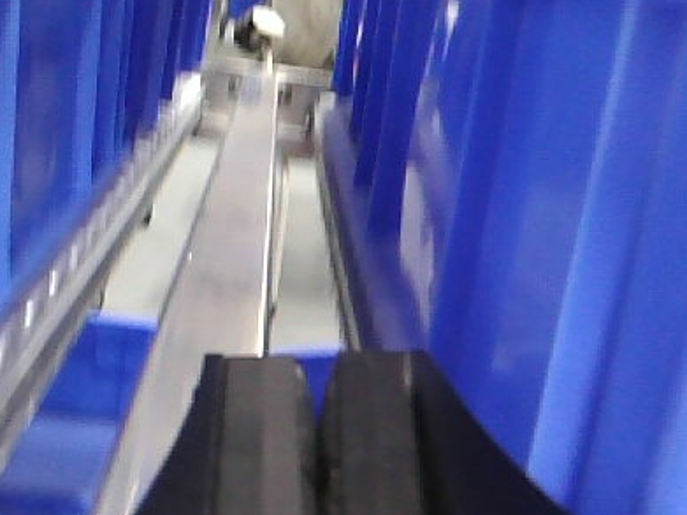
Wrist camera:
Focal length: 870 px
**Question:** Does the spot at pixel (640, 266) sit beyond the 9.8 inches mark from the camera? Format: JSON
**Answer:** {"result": false}

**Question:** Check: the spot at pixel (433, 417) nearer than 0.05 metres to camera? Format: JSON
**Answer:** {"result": false}

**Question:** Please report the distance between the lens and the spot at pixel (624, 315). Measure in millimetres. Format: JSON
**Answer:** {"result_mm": 161}

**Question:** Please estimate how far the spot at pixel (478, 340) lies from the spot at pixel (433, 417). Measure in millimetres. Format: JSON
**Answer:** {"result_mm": 164}

